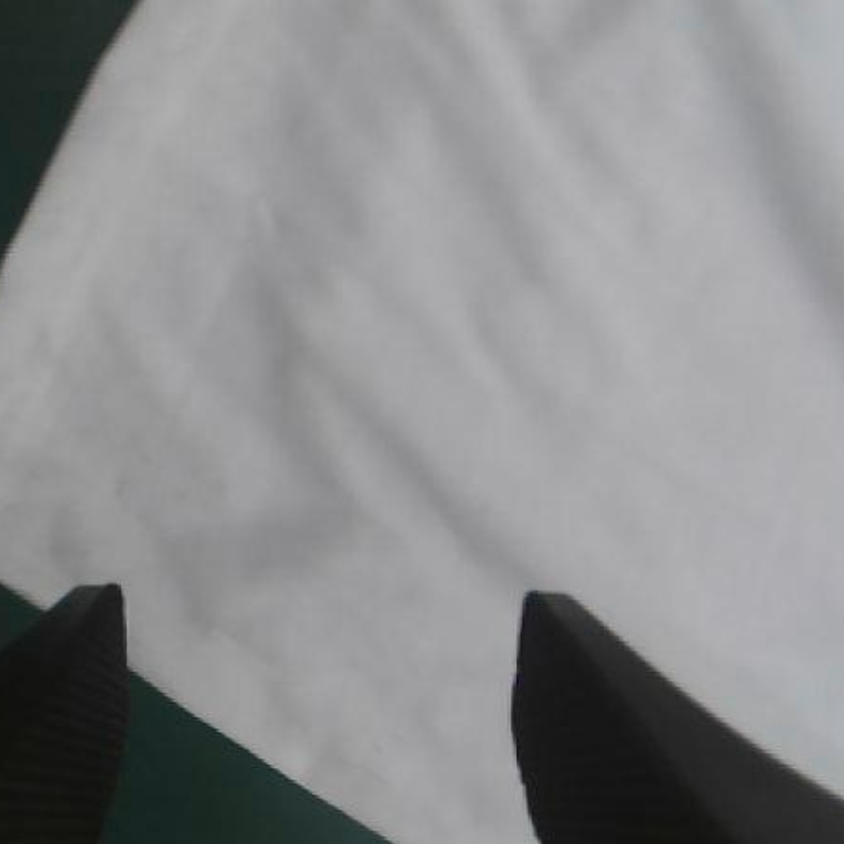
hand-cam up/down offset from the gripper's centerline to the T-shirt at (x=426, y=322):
Up 0.013 metres
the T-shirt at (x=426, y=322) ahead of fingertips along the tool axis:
0.117 metres
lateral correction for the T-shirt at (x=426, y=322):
Right 0.027 metres
